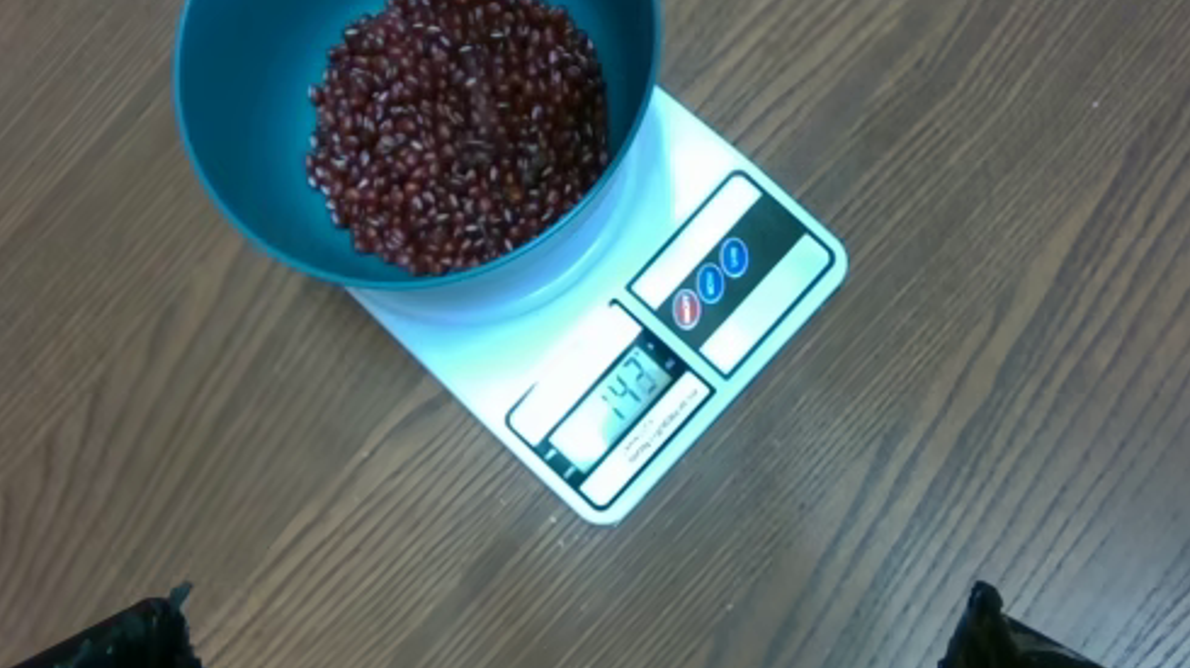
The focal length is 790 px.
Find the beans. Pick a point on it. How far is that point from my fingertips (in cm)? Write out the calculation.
Where the fingertips would meet: at (574, 645), depth ≈ 9.5 cm
Beans: at (457, 125), depth ≈ 30.4 cm
Ahead = object depth - fingertip depth = 30.4 - 9.5 = 20.9 cm
Right of the fingertips ≈ -4.7 cm
Down from the fingertips ≈ -12.7 cm
Total distance = sqrt(ahead^2 + right^2 + down^2) = sqrt(20.9^2 + (-4.7)^2 + (-12.7)^2) = 24.9 cm
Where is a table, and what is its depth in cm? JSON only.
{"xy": [1064, 171], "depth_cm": 32.6}
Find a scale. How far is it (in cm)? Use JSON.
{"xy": [649, 326], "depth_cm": 32.1}
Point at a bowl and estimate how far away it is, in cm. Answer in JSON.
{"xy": [239, 95], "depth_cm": 29.5}
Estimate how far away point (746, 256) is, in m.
0.320
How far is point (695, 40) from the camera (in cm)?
35.6
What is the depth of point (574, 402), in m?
0.320
